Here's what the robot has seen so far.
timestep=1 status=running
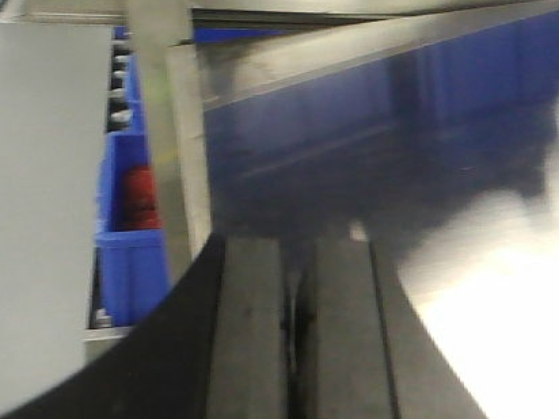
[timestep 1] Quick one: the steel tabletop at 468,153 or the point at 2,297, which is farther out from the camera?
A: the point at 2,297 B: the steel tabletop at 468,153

A

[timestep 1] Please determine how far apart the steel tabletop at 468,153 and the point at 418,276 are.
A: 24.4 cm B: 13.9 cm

B

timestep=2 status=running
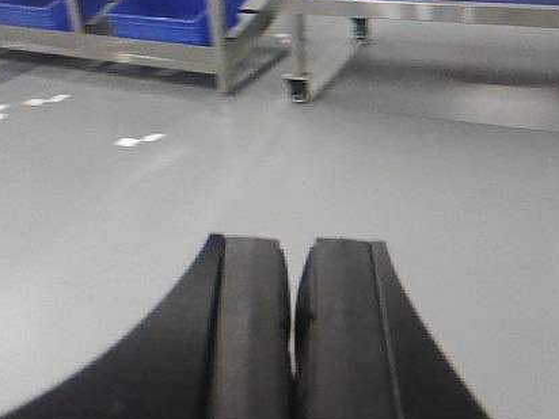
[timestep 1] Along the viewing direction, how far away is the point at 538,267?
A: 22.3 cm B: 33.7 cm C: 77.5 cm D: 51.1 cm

B

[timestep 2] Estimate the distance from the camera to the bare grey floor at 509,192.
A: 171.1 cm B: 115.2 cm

A

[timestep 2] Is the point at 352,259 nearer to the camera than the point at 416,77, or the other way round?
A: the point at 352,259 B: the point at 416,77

A

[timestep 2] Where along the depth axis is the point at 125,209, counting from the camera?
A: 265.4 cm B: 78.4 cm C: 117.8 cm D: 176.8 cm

D

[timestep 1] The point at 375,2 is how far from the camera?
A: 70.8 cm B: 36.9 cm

A

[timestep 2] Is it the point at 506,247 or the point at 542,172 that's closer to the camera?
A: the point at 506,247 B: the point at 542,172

A

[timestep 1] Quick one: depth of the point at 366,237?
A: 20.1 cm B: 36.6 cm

B

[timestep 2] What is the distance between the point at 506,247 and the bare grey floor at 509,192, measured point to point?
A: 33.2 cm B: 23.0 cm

B

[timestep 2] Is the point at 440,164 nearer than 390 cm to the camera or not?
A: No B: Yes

B

